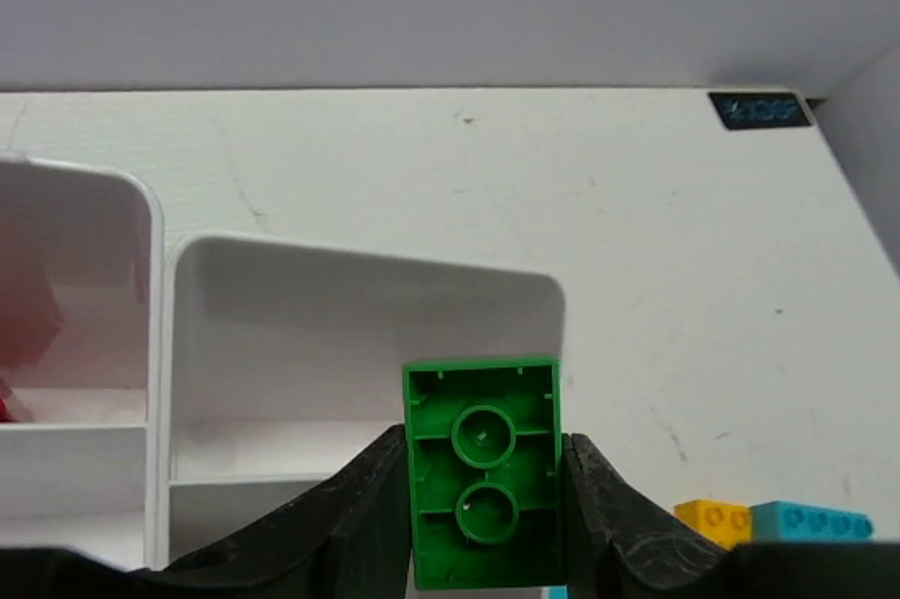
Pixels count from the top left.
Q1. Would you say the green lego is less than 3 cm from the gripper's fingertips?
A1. yes

